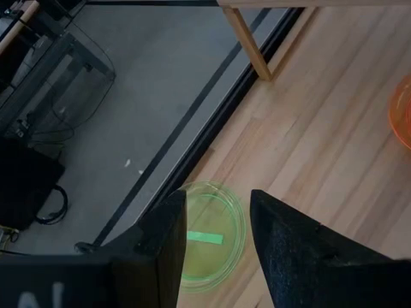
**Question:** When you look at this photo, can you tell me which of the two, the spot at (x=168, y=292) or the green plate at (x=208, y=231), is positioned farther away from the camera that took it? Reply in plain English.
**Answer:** The green plate at (x=208, y=231) lies farther out.

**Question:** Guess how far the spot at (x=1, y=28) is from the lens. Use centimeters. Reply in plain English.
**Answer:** Roughly 219cm from the viewpoint.

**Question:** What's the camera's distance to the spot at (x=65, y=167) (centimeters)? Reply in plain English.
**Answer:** Roughly 236cm from the viewpoint.

